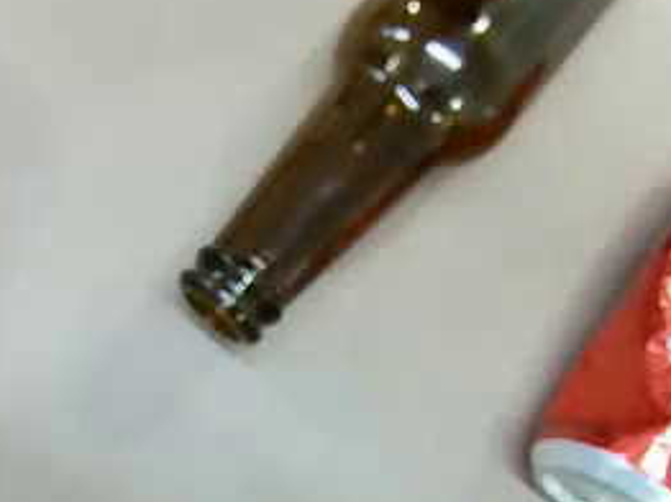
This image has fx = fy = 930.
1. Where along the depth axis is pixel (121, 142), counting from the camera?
10.2 in
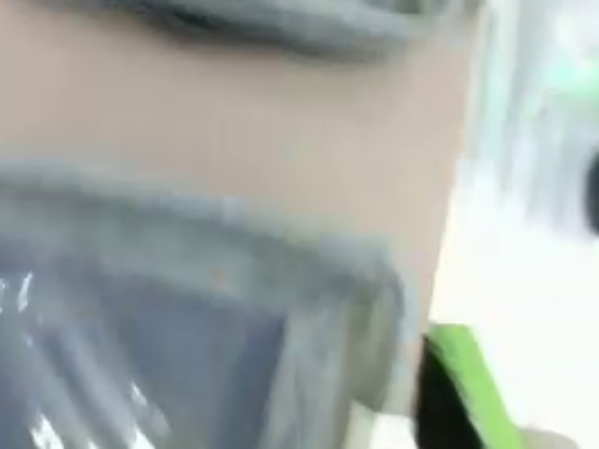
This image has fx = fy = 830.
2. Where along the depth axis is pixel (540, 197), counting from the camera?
25.9 in
